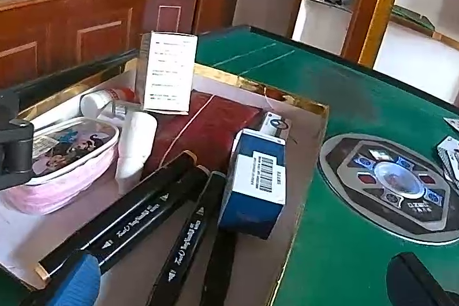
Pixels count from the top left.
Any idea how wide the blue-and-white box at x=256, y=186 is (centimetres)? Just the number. 3.7
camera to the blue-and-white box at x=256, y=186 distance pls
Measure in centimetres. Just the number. 21.8
